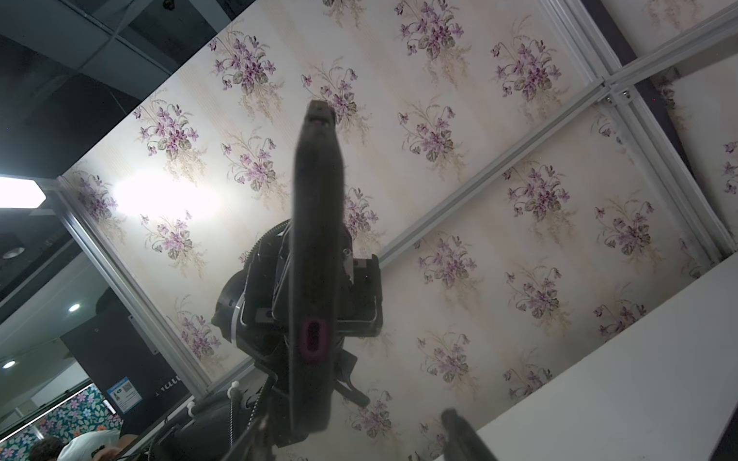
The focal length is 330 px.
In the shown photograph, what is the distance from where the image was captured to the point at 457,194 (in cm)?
66.4

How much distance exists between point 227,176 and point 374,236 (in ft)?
1.106

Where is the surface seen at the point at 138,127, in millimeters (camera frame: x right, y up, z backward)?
(-488, 203, -670)

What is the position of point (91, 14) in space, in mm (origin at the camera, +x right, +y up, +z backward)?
(-1659, 1197, -1908)

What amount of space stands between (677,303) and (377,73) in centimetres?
70.0

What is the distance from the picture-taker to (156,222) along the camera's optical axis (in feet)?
2.250

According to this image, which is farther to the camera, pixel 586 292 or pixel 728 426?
pixel 586 292

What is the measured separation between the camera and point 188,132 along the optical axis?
677mm

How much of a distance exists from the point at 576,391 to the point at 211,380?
0.738 m

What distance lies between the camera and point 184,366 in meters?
0.680

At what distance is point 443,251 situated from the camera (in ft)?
2.333

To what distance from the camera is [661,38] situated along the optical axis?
2.014 feet

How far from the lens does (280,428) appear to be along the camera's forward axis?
13.38 inches

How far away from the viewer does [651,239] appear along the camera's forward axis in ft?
2.321

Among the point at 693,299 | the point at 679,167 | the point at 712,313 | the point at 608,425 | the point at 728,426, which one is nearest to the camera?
the point at 728,426

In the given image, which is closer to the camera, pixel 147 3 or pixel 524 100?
pixel 524 100

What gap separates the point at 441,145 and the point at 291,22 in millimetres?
384
